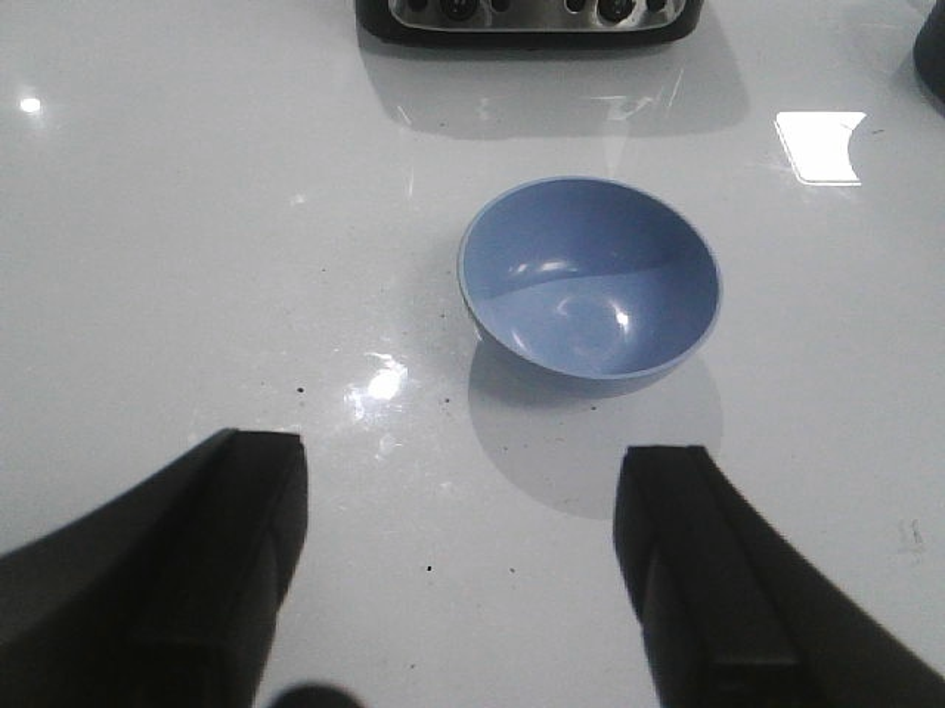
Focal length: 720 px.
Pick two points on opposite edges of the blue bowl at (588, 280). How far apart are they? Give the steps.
True size ≈ 13.3 cm
Edges: (468, 229), (709, 330)
Size in pixels = √((709 − 468)² + (330 − 229)²) = 261 px
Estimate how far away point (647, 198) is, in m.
0.41
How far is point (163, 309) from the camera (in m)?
0.41
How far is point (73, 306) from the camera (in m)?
0.41
